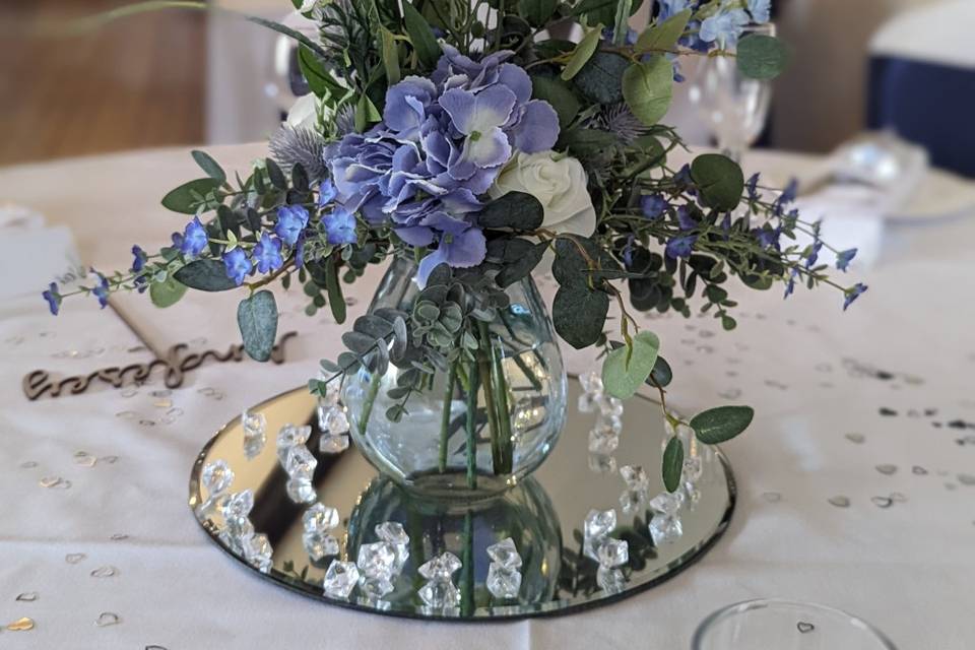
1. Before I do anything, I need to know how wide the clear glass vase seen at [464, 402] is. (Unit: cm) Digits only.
13.2
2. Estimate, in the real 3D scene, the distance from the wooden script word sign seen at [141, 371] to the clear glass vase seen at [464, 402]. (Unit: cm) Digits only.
35.6
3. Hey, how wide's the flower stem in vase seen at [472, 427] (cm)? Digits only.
0.6
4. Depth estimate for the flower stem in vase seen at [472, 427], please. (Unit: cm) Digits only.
102.6
